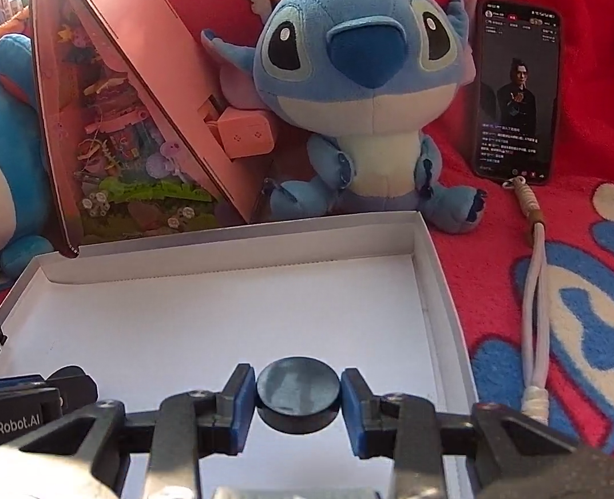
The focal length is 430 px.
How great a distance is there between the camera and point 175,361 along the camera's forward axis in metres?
0.244

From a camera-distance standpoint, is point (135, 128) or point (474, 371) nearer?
point (474, 371)

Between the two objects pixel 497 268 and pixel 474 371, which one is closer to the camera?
pixel 474 371

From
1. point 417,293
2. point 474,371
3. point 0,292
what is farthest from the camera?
point 0,292

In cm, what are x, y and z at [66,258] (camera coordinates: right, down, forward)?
(-19.5, 0.5, 30.6)

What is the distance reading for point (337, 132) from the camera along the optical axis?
0.285 metres

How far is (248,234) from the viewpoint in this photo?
0.287 meters

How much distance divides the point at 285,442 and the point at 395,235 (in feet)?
0.497

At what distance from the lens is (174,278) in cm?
30.4

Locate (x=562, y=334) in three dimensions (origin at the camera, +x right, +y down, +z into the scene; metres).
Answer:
(0.151, 0.048, 0.215)

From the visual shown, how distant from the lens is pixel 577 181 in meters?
0.335

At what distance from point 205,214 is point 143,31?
15.1cm

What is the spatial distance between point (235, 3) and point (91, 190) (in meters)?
0.206

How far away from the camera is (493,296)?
249 millimetres

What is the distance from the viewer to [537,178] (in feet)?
1.152

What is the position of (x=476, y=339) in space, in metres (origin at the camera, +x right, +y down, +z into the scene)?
(0.098, 0.051, 0.227)

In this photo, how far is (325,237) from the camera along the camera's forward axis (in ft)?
0.933

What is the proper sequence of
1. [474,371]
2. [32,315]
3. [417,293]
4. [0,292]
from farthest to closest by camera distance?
[0,292], [32,315], [417,293], [474,371]

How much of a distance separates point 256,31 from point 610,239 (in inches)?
13.37

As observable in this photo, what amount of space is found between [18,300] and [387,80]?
1.025 ft

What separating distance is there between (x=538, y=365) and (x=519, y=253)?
0.347 ft

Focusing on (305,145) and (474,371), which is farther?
(305,145)

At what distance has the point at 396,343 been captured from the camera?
232 mm
